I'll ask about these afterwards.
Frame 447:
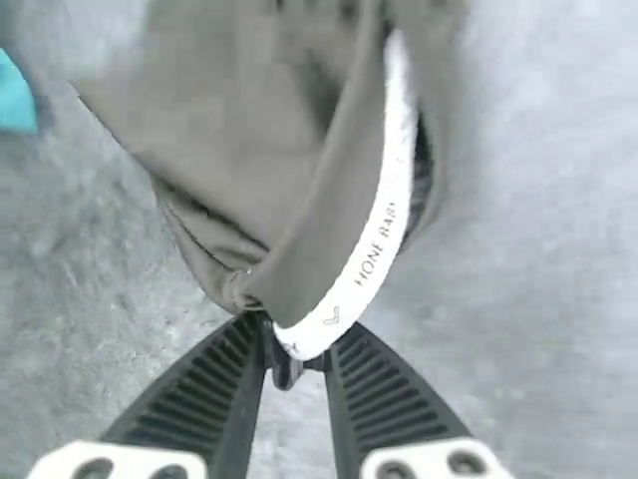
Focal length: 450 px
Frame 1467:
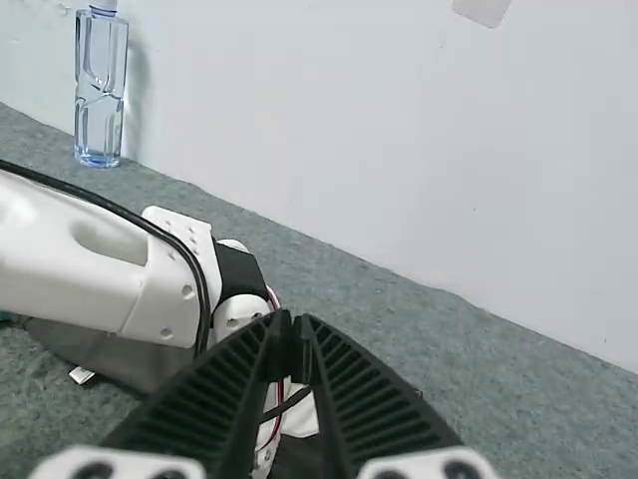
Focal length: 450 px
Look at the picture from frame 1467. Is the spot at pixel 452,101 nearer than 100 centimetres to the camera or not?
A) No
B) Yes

B

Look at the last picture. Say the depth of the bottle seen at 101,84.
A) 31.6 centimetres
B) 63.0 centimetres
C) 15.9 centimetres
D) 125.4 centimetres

B

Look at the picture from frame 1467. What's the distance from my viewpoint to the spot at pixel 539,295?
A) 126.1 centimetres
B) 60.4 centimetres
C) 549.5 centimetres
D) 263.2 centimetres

B

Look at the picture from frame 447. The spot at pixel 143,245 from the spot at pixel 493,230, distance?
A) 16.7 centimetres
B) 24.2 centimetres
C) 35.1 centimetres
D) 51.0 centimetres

A

